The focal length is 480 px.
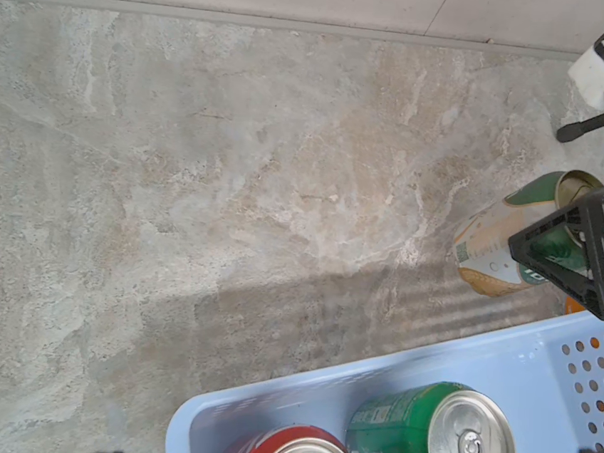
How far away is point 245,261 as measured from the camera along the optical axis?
364 millimetres

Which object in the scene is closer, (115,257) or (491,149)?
(115,257)

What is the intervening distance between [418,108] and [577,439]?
0.305 meters

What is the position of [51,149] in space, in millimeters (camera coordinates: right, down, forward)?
(-174, -52, 356)

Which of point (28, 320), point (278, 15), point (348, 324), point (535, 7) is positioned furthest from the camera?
point (535, 7)

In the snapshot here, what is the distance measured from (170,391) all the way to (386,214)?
0.208 m

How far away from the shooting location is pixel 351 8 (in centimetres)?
47.6

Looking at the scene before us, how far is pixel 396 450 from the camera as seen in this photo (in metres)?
0.260

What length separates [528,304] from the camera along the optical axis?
416mm

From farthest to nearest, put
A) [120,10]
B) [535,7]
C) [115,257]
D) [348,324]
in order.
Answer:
[535,7]
[120,10]
[348,324]
[115,257]

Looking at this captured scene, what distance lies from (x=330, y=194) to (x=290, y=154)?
0.150ft

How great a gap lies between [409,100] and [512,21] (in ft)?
0.615

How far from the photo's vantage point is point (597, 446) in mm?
363

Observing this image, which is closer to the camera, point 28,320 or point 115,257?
point 28,320

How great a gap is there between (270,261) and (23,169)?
0.177 meters

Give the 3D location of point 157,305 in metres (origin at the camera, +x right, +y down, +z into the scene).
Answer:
(-0.095, 0.049, 0.338)

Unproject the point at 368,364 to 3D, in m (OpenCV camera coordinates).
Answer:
(0.040, 0.074, 0.279)

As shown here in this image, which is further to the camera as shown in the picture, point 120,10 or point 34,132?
point 120,10

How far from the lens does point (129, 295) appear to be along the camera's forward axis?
1.105 feet

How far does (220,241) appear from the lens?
1.196ft

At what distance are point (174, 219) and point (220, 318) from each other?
7.6 centimetres

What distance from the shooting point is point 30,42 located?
1.245ft

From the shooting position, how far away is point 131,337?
32.8 centimetres
